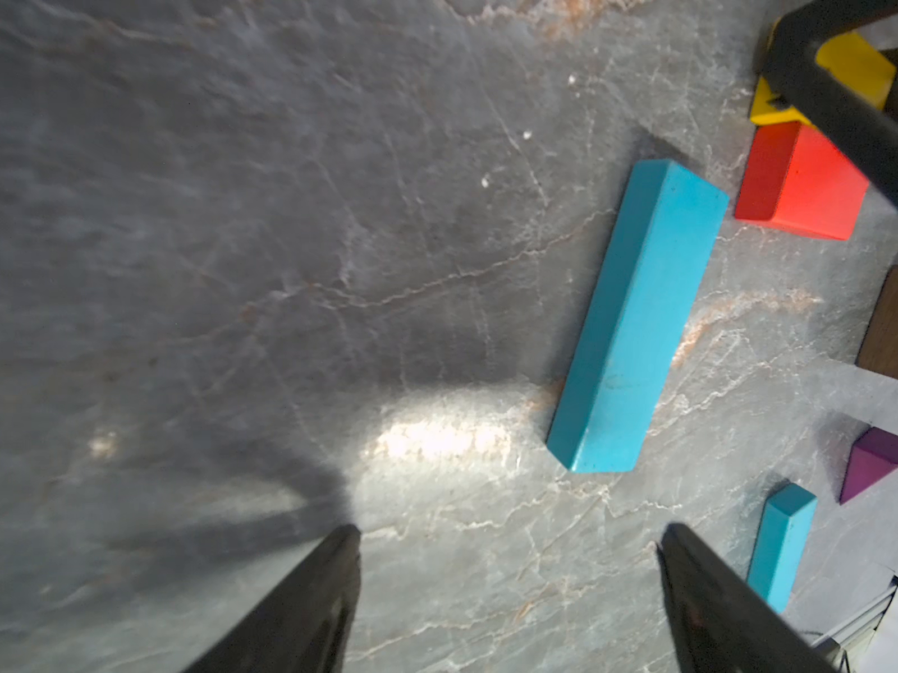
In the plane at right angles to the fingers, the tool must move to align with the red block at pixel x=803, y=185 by 4 inches to the right and 3 inches up.
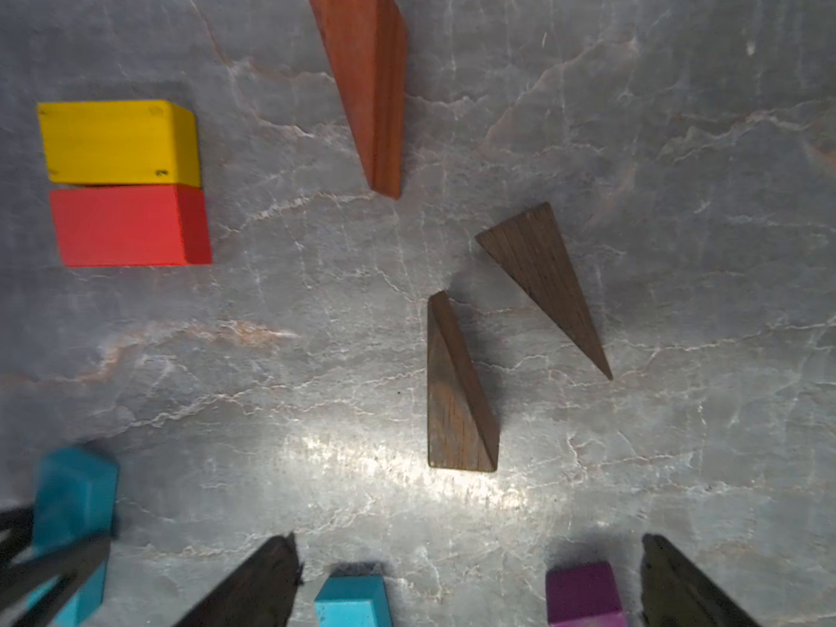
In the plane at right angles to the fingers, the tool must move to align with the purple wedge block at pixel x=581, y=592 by 2 inches to the right and 3 inches down.
